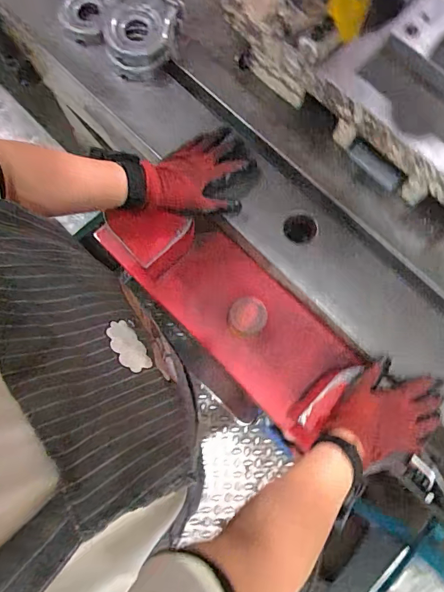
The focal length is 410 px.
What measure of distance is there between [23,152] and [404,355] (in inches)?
21.98

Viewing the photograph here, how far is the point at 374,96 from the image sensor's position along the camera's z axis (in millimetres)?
561

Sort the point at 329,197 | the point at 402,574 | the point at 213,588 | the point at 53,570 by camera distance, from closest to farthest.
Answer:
1. the point at 53,570
2. the point at 213,588
3. the point at 329,197
4. the point at 402,574

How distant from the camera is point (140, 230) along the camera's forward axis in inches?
22.55

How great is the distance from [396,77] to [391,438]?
481mm

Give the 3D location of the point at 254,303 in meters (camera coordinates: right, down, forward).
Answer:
(0.049, 0.011, 0.619)

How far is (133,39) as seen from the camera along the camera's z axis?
669 millimetres

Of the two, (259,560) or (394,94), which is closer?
(259,560)

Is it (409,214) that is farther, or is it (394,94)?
(409,214)

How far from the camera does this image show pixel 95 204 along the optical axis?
1.777 ft

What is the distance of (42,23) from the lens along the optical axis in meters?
0.707

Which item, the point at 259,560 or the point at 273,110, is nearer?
the point at 259,560

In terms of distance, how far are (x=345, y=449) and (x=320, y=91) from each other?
0.488 m

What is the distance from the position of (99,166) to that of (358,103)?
35.8 cm

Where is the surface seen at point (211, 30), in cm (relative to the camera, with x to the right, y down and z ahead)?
(-1.7, -43.5, 67.7)

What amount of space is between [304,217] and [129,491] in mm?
497

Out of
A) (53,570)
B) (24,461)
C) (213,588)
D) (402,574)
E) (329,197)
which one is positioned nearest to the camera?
(53,570)

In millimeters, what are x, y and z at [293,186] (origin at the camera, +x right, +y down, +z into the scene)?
(111, -170, 640)

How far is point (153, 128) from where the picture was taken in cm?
67.9

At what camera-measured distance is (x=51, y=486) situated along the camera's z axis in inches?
8.09

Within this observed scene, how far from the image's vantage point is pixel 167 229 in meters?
0.577

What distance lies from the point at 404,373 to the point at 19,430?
519 millimetres

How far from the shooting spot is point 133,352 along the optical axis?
307 millimetres
